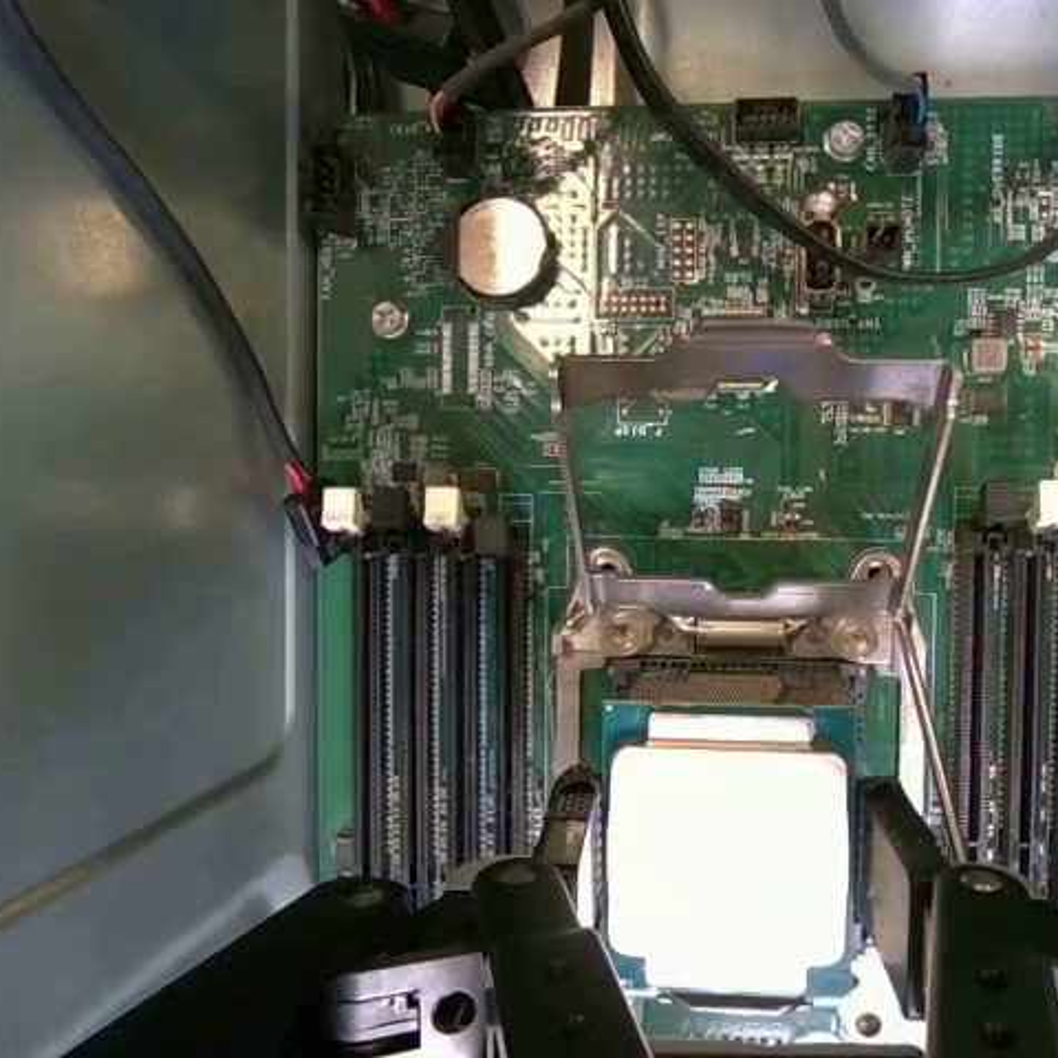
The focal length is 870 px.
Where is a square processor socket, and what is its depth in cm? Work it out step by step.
Position in the image: (726, 832)
Edges: (728, 741), (728, 995)
Span in pixels = 995 - 741 = 254 px
Physical span: about 4.0 cm
Depth = focal length * physical span / span in pixels = 870 * 4.0 / 254 = 13.7 cm
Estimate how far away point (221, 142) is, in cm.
15.1
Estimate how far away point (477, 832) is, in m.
0.18
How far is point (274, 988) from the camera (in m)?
0.08
